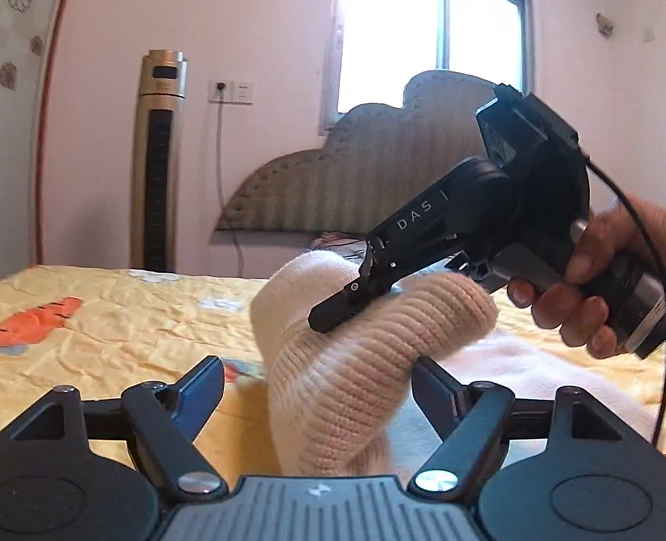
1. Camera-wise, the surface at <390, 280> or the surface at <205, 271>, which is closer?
surface at <390, 280>
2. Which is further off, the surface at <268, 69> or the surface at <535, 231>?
surface at <268, 69>
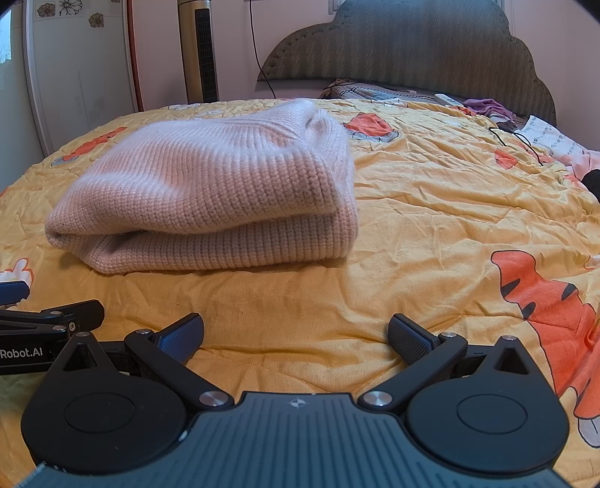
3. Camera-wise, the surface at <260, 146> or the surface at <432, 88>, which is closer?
surface at <260, 146>
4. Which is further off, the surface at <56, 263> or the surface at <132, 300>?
surface at <56, 263>
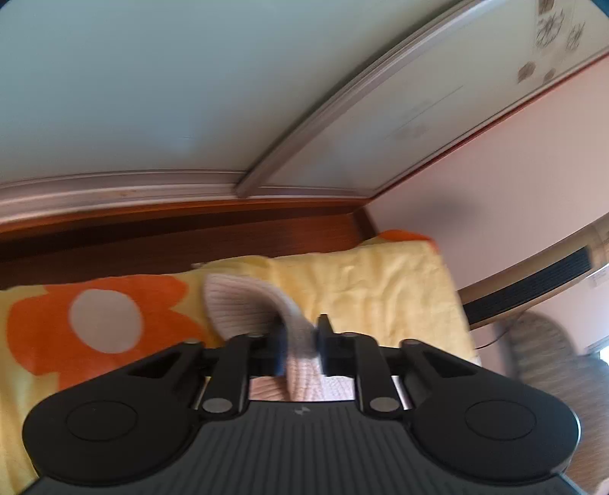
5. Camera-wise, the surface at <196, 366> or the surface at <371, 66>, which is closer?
surface at <196, 366>
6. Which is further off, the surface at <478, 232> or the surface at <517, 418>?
surface at <478, 232>
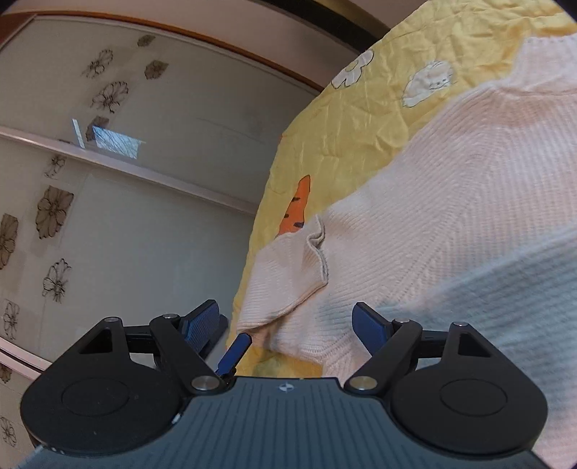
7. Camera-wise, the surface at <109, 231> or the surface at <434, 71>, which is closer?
surface at <434, 71>
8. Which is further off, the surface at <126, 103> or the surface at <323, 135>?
surface at <126, 103>
